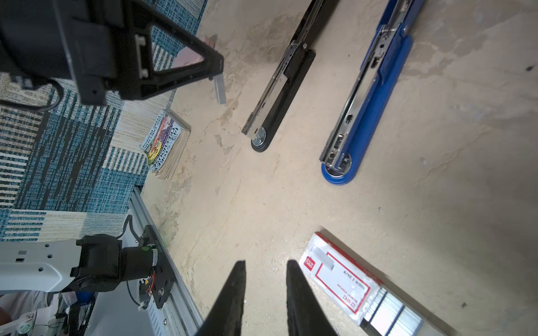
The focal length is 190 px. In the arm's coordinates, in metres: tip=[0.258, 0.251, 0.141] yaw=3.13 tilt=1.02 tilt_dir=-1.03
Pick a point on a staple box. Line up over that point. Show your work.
Staple box: at (337, 278)
Where the gripper would land: (342, 257)
Gap right in the picture ≈ -0.007 m
Gap up in the picture ≈ -0.018 m
Picture right, in the arm's axes = (cos(yaw), sin(yaw)) = (cos(3.13), sin(3.13)) = (-1.000, 0.012)
Picture up, in the arm's axes = (-sin(yaw), cos(yaw)) = (-0.012, -1.000)
Move = gap right * picture right + gap up * picture up = -0.007 * (-1.000, 0.012) + (-0.018) * (-0.012, -1.000) = (0.007, 0.018) m
Target = tip + move = (0.258, 0.251) + (0.007, 0.018) = (0.265, 0.269) m
Length of the move = sqrt(0.007^2 + 0.018^2) = 0.019 m
Lined up before the move (within 0.02 m)? 0.019 < 0.02, so yes
